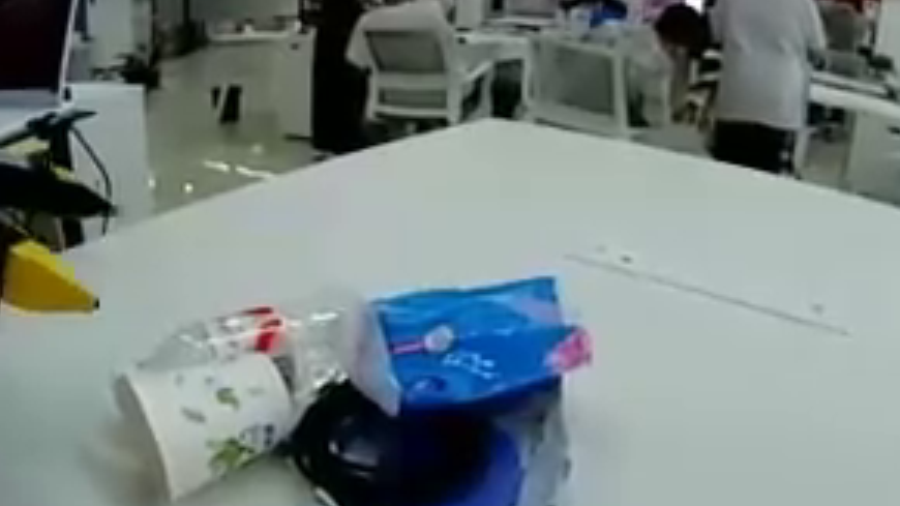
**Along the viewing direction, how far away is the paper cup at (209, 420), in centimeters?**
The paper cup at (209, 420) sits about 29 centimeters away.

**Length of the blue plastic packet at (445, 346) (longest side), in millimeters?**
It measures roughly 134 millimeters.

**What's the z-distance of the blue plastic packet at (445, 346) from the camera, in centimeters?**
Its depth is about 36 centimeters.

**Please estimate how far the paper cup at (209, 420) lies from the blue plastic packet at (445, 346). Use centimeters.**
approx 13 centimeters

